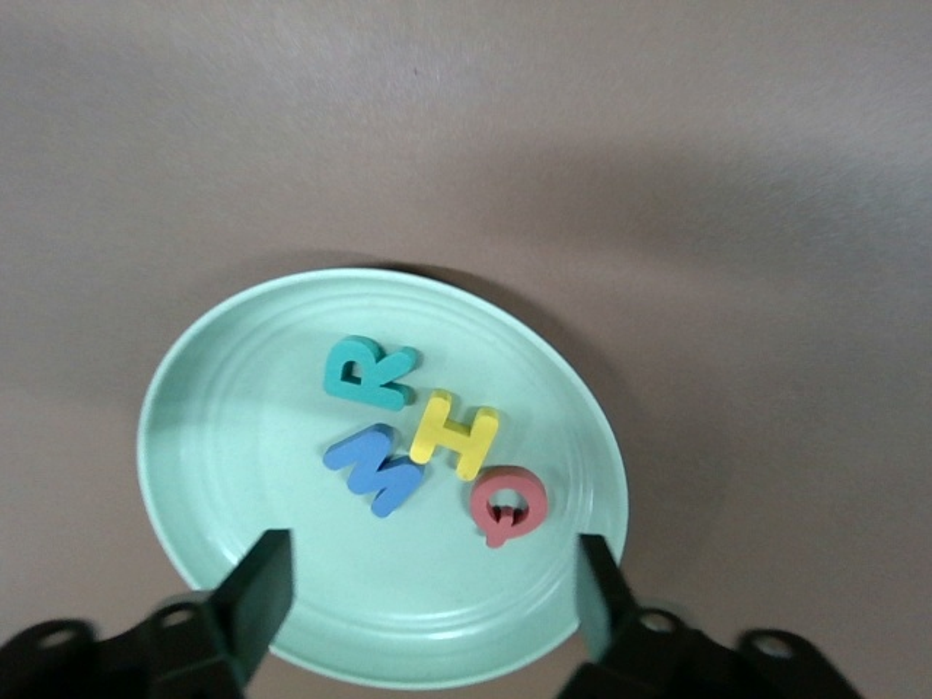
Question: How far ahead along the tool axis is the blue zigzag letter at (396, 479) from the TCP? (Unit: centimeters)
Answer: roughly 7.5cm

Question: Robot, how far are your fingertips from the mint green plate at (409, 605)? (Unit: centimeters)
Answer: roughly 12.0cm

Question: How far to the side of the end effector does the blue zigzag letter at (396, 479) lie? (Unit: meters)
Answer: left: 0.021m

